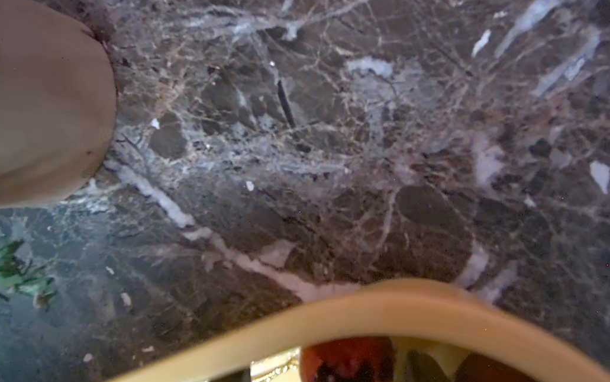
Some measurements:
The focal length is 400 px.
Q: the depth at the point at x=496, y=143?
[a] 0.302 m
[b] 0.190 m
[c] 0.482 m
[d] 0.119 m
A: d
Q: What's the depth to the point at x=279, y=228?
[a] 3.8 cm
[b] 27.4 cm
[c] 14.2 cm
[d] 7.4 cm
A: c
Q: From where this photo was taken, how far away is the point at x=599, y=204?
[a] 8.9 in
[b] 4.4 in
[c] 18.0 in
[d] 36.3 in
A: b
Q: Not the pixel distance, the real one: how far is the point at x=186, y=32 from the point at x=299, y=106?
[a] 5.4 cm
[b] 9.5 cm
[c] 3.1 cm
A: a
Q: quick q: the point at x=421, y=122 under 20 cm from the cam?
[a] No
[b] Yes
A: b
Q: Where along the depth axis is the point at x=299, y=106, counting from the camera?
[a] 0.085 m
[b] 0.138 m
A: b
